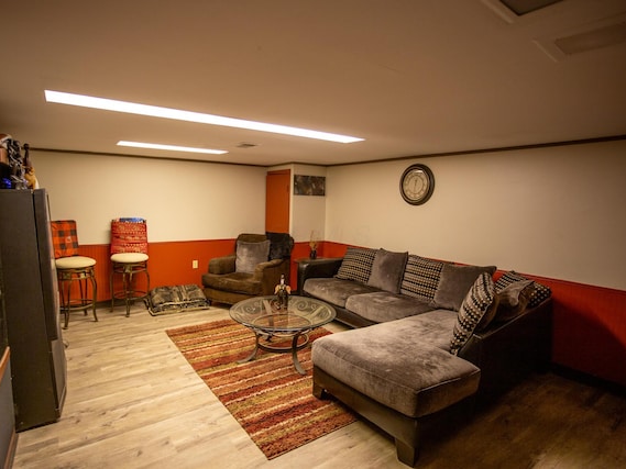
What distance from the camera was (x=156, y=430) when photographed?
2.29 metres

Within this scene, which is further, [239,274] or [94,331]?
[239,274]

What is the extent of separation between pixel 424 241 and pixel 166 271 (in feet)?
12.1

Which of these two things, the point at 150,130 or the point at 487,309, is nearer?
the point at 487,309

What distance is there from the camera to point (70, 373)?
2.92 meters

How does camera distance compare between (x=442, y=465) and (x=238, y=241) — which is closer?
(x=442, y=465)

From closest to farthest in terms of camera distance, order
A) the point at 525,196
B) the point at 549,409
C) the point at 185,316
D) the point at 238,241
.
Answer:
1. the point at 549,409
2. the point at 525,196
3. the point at 185,316
4. the point at 238,241

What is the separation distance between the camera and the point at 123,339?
12.0 ft

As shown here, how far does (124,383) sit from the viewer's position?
2821mm

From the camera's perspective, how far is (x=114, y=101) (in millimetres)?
2142

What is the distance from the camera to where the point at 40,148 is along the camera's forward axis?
4.22 m

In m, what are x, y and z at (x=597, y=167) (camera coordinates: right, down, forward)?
(2.42, -0.57, 3.11)

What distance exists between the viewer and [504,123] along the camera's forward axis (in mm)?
2565

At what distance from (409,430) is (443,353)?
1.93 ft

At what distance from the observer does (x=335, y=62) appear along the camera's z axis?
4.74 feet

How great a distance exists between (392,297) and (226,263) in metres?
2.42

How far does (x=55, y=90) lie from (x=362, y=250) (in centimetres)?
369

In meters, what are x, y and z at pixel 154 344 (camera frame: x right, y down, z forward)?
(-1.64, 1.14, 3.58)

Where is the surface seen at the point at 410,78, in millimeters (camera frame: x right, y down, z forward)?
(446, -715, 1635)

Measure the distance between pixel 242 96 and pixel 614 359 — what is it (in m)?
3.62

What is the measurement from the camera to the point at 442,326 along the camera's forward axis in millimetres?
3062

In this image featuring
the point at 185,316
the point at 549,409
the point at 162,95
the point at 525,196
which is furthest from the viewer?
the point at 185,316

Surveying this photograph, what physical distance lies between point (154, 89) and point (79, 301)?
390cm
